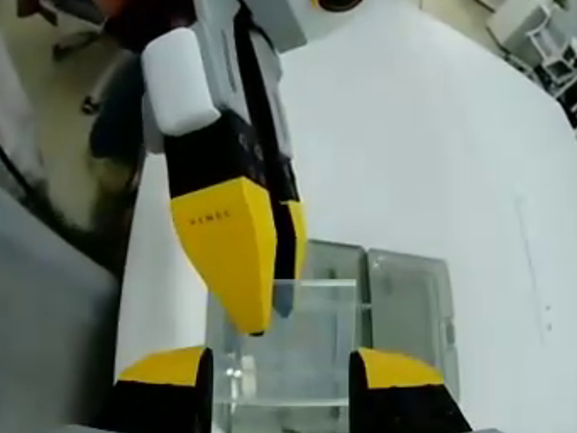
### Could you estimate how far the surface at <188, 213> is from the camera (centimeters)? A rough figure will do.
The surface at <188, 213> sits about 10 centimeters away.

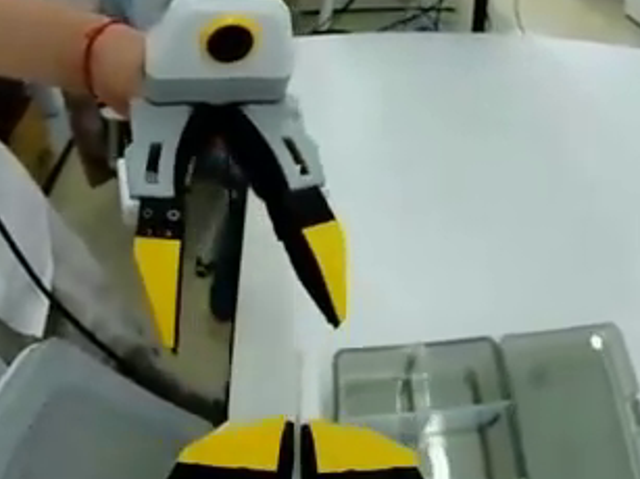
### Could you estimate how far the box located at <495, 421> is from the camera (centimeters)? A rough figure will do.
The box located at <495, 421> sits about 27 centimeters away.

